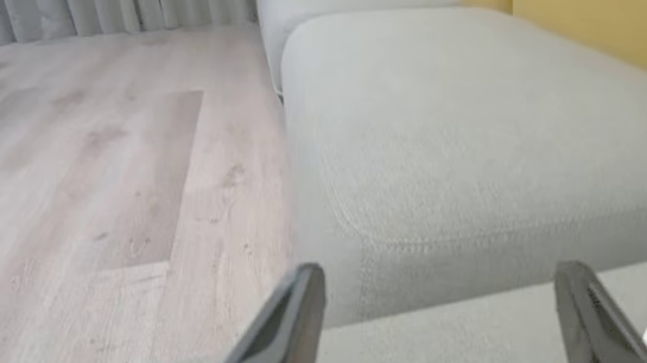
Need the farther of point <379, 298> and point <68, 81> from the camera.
point <68, 81>
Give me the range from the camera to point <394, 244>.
~19.6 inches
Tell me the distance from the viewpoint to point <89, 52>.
~116.4 inches
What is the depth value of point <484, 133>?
~24.1 inches
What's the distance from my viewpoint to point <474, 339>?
~12.0 inches
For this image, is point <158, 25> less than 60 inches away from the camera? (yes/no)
no
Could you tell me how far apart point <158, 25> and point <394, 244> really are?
~125.8 inches
